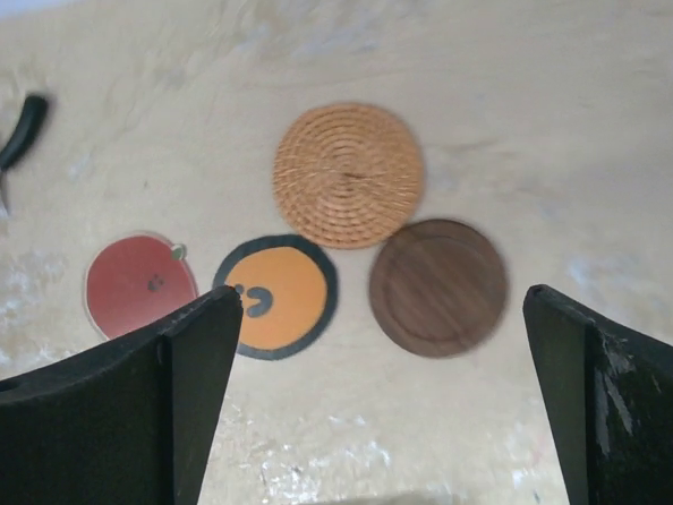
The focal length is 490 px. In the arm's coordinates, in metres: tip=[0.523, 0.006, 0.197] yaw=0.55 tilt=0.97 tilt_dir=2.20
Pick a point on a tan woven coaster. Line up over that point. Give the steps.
Tan woven coaster: at (349, 170)
Spot straight below the gripper: (416, 286)
Offset right in the picture ≈ -0.043 m
Offset up in the picture ≈ 0.077 m
Picture right, in the arm's axes = (cos(yaw), sin(yaw)) = (cos(0.55), sin(0.55)) = (0.853, 0.523)
Picture up, in the arm's axes = (-sin(yaw), cos(yaw)) = (-0.523, 0.853)
Move = offset right · picture right + offset up · picture up = -0.043 · (0.853, 0.523) + 0.077 · (-0.523, 0.853) = (-0.077, 0.043) m
New position = tip + move = (0.523, 0.006) + (-0.077, 0.043) = (0.446, 0.049) m
Distance to move = √((-0.077)² + 0.043²) = 0.088 m
Lined up already (within 0.02 m)? 0.088 ≥ 0.02, so no
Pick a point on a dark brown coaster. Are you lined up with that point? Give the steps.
Dark brown coaster: at (440, 281)
Spot straight below the gripper: (416, 286)
Offset right in the picture ≈ 0.016 m
Offset up in the picture ≈ 0.003 m
Picture right, in the arm's axes = (cos(yaw), sin(yaw)) = (cos(0.55), sin(0.55)) = (0.853, 0.523)
Picture up, in the arm's axes = (-sin(yaw), cos(yaw)) = (-0.523, 0.853)
Move = offset right · picture right + offset up · picture up = 0.016 · (0.853, 0.523) + 0.003 · (-0.523, 0.853) = (0.012, 0.011) m
New position = tip + move = (0.523, 0.006) + (0.012, 0.011) = (0.535, 0.017) m
Distance to move = √(0.012² + 0.011²) = 0.016 m
Lined up (within 0.02 m)? 0.016 < 0.02, so yes
